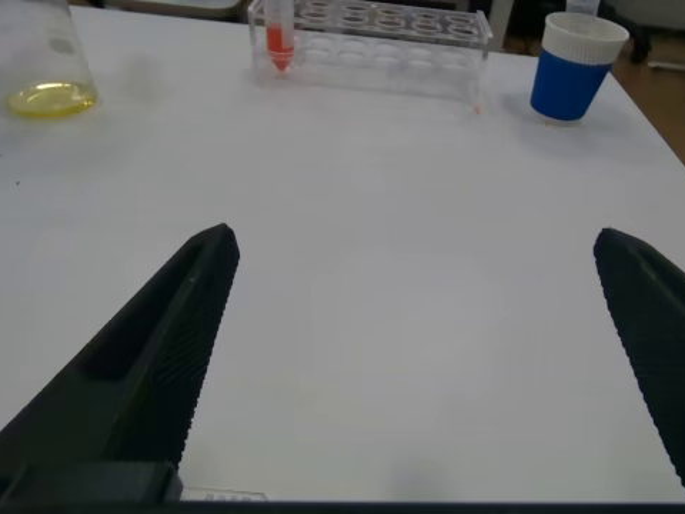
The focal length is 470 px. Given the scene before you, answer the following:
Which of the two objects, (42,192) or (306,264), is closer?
(306,264)

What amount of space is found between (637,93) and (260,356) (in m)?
2.759

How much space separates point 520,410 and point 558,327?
6.8cm

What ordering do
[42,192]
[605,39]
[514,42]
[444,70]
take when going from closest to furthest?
1. [42,192]
2. [605,39]
3. [444,70]
4. [514,42]

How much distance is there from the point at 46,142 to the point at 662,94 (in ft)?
9.300

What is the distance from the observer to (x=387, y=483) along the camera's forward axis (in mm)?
213

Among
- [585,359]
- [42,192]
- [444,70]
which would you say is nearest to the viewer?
[585,359]

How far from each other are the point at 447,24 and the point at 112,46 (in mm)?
382

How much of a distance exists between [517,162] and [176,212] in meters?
0.295

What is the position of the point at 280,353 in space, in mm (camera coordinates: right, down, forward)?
(-34, 54, 262)

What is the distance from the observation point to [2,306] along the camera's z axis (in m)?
0.281

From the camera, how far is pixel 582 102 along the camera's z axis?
44.9 cm

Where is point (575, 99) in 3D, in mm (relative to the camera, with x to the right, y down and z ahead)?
(235, -159, 447)

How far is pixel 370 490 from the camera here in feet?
0.689

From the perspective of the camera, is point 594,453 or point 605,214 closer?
point 594,453

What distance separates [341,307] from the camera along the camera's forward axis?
0.287m

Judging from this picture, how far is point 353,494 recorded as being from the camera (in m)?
0.209

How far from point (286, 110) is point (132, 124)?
0.140m

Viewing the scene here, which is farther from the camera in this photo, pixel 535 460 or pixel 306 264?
pixel 306 264

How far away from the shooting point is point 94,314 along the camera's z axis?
0.278m

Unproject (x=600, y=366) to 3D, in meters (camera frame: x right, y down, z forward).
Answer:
(0.152, 0.064, 0.259)

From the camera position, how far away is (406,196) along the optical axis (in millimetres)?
372

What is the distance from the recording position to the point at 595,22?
43.7 cm
